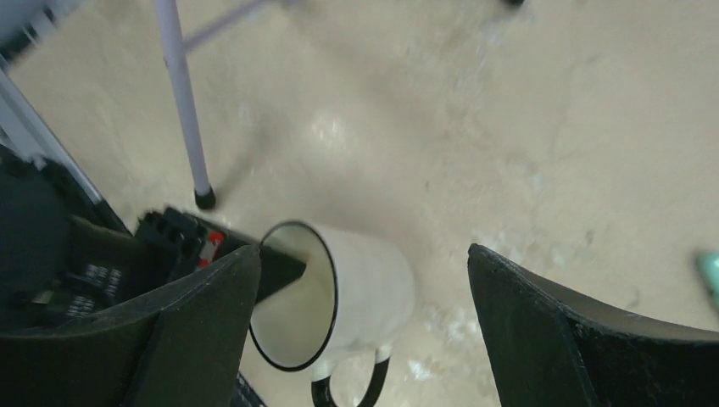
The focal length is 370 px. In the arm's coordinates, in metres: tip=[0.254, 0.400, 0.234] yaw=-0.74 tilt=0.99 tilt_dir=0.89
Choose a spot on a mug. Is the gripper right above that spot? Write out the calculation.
Mug: pixel (337, 314)
Going straight down, the gripper lands at: (376, 273)
Offset right in the image: about -0.019 m
Offset up in the image: about -0.021 m
Image right, in the arm's axes = (cos(yaw), sin(yaw)) = (cos(-0.74), sin(-0.74)) = (0.738, -0.674)
Image up, in the arm's axes = (-sin(yaw), cos(yaw)) = (0.674, 0.738)
Move = offset right * image right + offset up * image up = -0.019 * (0.738, -0.674) + (-0.021) * (0.674, 0.738) = (-0.028, -0.003) m
Target = tip + move = (0.254, 0.400) + (-0.028, -0.003) = (0.226, 0.397) m
Distance to move = sqrt((-0.028)^2 + (-0.003)^2) = 0.028 m
Lined up (within 0.02 m)? 0.028 >= 0.02, so no
